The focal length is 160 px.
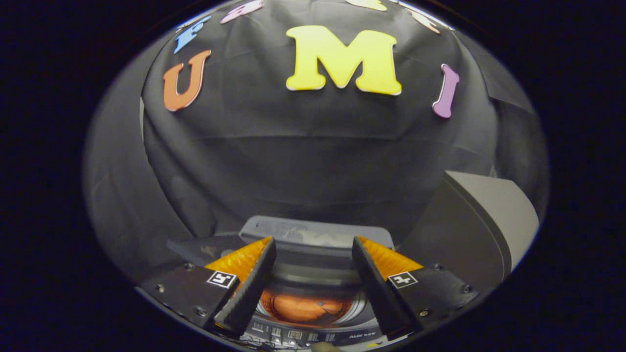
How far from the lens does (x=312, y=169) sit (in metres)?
0.588

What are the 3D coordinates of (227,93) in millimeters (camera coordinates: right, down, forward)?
(-313, -356, 410)

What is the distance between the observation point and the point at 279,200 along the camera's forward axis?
69.3cm

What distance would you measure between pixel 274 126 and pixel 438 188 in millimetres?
500

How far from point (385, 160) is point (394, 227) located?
450 mm

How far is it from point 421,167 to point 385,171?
0.181m

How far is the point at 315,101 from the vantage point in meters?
0.429

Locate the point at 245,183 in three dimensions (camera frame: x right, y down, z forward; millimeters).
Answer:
(-310, 5, 645)

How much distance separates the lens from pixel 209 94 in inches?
15.83

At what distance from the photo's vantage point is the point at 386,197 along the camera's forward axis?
0.668 meters

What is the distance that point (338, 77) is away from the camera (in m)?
0.368

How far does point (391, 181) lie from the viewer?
2.038ft

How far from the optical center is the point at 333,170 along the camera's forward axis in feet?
1.936

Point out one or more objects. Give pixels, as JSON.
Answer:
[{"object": "washing machine", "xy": [313, 274]}, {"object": "orange garment", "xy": [305, 308]}]

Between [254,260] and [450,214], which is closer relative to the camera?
[254,260]

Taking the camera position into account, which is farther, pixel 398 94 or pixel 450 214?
pixel 398 94

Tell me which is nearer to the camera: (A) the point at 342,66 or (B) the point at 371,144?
(A) the point at 342,66

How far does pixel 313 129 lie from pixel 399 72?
14.93 inches
